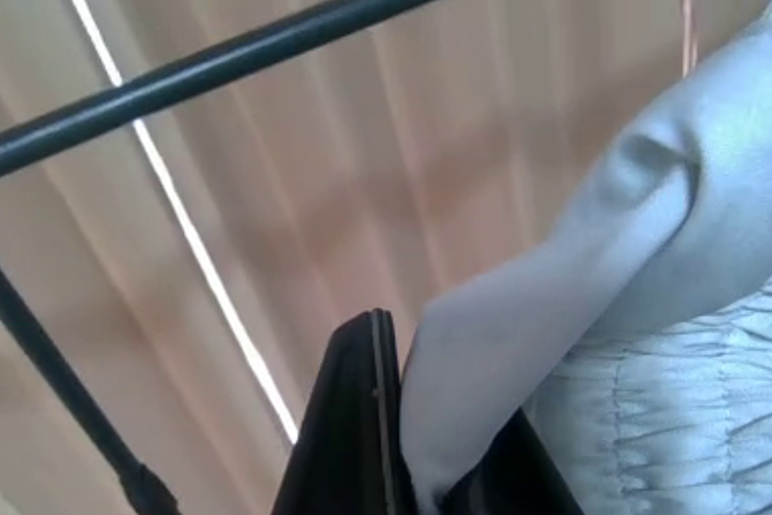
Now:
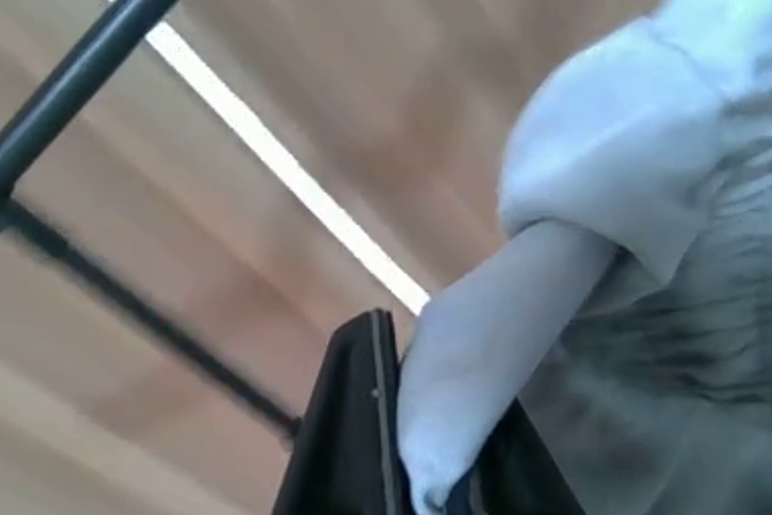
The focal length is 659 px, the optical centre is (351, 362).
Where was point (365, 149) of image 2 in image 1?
[265, 238]
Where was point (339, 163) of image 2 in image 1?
[239, 242]
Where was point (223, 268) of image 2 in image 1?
[98, 294]
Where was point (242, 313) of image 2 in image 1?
[100, 338]
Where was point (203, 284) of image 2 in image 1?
[73, 301]
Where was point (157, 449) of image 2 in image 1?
out of view
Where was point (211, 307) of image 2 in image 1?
[72, 323]
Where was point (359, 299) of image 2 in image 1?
[214, 359]
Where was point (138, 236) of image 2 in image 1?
[26, 238]
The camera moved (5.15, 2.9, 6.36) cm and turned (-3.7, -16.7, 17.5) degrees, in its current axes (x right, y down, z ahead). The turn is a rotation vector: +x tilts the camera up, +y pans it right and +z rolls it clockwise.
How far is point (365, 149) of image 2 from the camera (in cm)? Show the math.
In image 1: (265, 238)
Lens distortion: small
Without the rotation = (265, 238) rotated by (3.7, 16.7, -17.5) degrees = (415, 197)
Parallax in x = 415 - 365 = 50 px
Pixels from centre = 415 - 351 = 64 px
Depth = (focal length * move right - pixels from centre * move ahead) / parallax = (659 * 5.15 - 64 * 6.36) / 50 = (3393.85 - 407.04) / 50 = 2986.81 / 50 = 59.7 cm
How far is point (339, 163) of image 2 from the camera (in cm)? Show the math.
In image 1: (239, 242)
Lens distortion: small
Without the rotation = (239, 242) rotated by (3.7, 16.7, -17.5) degrees = (392, 210)
Parallax in x = 392 - 339 = 53 px
Pixels from centre = 392 - 351 = 41 px
Depth = (focal length * move right - pixels from centre * move ahead) / parallax = (659 * 5.15 - 41 * 6.36) / 53 = (3393.85 - 260.76) / 53 = 3133.09 / 53 = 59.1 cm
